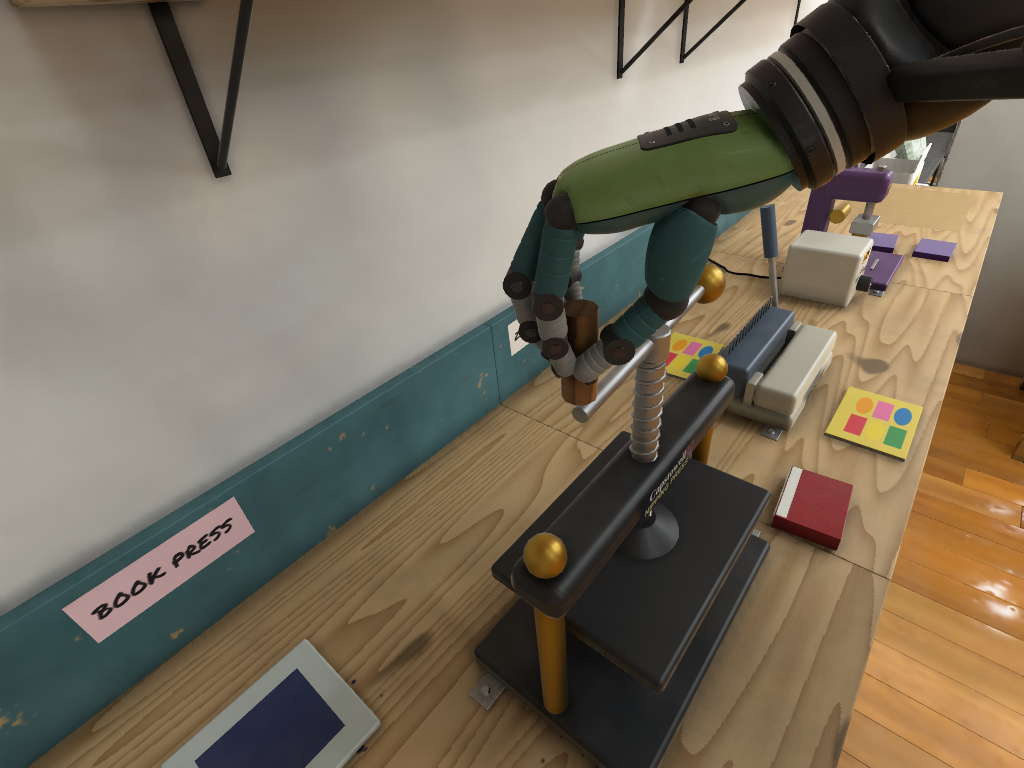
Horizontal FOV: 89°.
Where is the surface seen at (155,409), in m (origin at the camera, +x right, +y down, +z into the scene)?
(-0.370, 0.026, 0.538)

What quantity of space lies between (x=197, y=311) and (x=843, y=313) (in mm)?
1174

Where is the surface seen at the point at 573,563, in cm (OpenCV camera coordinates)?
(4.5, 13.1, 37.8)

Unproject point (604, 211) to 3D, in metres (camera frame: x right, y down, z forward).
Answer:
(0.040, -0.075, 0.224)

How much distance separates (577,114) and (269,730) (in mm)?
977

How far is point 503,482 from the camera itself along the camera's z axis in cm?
77.5

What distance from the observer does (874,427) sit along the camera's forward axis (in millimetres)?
796

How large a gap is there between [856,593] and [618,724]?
32.2 cm

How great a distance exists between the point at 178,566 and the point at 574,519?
44.9 cm

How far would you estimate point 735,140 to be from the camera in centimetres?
21.4

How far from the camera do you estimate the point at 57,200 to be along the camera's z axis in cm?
42.9

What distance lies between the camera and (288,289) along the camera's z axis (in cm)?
60.7

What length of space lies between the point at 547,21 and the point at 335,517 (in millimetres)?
797

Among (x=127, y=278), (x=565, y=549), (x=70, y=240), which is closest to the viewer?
(x=565, y=549)

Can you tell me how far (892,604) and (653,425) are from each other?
153.8cm

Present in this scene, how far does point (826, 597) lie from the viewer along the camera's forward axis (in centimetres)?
58.6

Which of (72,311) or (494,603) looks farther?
(494,603)

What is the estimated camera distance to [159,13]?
1.435ft

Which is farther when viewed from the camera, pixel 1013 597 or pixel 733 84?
pixel 1013 597

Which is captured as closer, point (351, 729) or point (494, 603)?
point (351, 729)

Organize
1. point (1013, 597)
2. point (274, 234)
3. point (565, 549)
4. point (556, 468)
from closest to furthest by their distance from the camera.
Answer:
1. point (565, 549)
2. point (274, 234)
3. point (556, 468)
4. point (1013, 597)

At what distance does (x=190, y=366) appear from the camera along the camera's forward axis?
551 mm

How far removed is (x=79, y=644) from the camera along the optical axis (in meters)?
0.511
